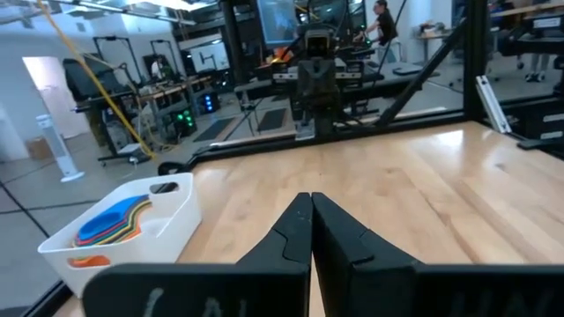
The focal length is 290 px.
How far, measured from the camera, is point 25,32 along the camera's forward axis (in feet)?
14.725

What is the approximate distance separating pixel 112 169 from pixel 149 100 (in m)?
1.285

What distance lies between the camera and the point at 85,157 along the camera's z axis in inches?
190.52

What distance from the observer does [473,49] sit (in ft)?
2.094

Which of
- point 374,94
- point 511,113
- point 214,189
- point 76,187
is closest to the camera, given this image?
point 214,189

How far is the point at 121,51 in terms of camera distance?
4943 millimetres

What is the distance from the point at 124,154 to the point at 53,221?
5.163ft

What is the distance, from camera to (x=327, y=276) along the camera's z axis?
0.259ft

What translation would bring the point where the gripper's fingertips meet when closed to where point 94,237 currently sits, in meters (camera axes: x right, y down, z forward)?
(-0.246, 0.076, 0.242)

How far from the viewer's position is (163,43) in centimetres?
517.8

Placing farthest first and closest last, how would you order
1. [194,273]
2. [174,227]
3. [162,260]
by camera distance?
[174,227], [162,260], [194,273]

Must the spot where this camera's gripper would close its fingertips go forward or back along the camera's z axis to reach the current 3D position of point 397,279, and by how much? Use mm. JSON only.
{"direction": "back", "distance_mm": 69}

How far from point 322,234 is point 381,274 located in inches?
1.42

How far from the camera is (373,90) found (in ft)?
3.545

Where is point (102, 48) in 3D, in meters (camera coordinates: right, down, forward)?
(-3.067, -1.898, 4.770)

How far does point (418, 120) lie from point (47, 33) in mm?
6079

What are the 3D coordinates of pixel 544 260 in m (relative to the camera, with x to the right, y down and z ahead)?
(0.262, 0.100, 0.285)

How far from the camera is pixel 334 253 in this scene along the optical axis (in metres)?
0.071

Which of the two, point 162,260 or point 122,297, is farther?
point 162,260

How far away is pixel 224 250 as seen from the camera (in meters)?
0.405

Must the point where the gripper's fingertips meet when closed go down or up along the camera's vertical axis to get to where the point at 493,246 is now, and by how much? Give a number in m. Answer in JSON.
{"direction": "down", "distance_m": 0.076}

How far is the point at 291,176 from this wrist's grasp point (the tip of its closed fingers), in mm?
488

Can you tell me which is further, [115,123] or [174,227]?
[115,123]

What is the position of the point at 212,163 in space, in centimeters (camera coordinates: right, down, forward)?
(-19.4, 0.6, 77.7)

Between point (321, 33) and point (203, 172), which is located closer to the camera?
point (321, 33)

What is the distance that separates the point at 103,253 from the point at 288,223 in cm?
33.1

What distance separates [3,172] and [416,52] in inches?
291.56
